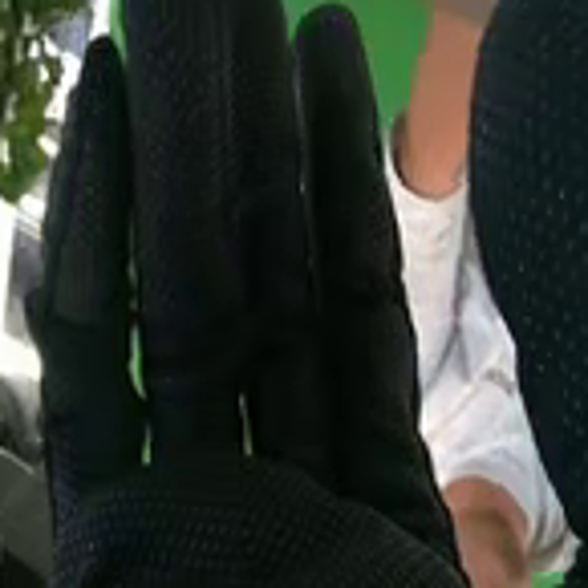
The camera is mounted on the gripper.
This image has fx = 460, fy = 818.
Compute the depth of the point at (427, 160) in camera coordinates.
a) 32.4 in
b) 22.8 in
b

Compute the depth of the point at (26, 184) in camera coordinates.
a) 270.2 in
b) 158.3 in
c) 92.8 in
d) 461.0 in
c

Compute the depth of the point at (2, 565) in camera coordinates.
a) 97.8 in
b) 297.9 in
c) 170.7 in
a

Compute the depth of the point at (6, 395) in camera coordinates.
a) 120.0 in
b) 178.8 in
a

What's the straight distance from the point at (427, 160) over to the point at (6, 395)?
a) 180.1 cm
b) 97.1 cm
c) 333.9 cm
c

